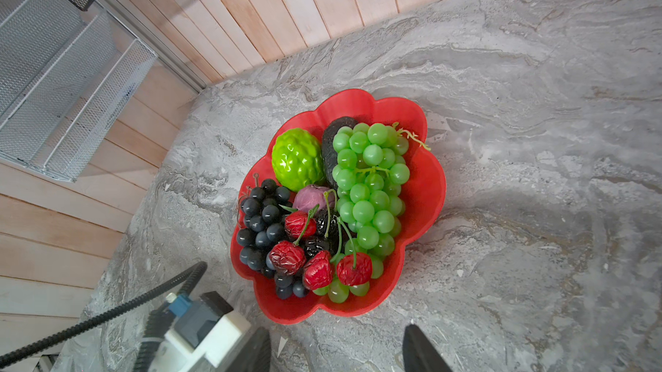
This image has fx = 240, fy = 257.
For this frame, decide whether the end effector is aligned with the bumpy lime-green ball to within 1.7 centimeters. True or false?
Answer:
false
